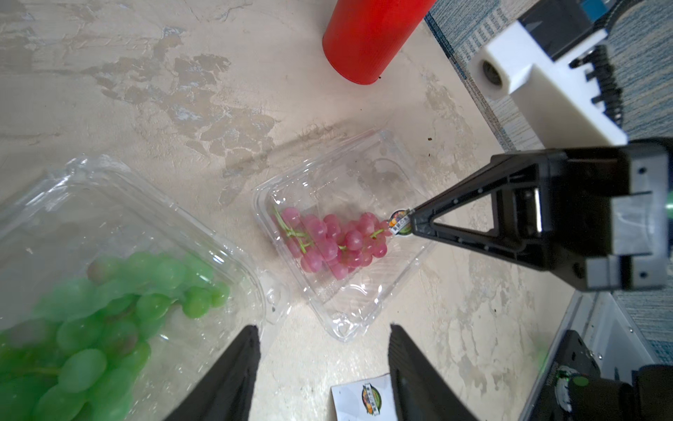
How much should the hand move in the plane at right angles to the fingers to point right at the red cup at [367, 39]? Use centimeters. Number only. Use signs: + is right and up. (+5.6, +12.8)
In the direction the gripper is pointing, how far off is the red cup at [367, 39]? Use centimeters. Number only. 30.3
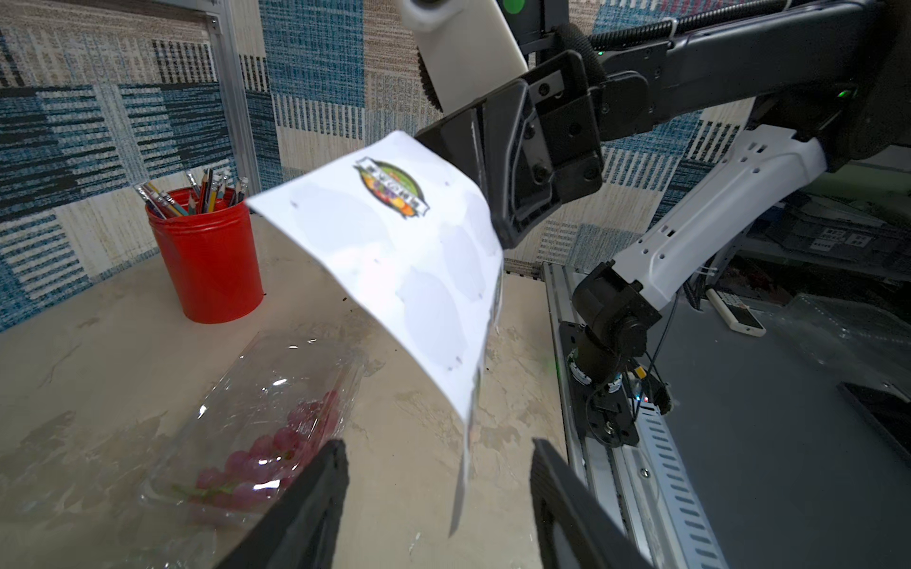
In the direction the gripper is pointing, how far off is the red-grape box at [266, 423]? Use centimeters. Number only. 17.5
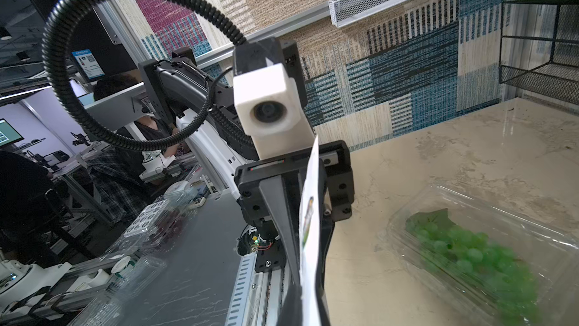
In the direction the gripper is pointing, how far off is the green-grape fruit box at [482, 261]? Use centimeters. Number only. 16.0
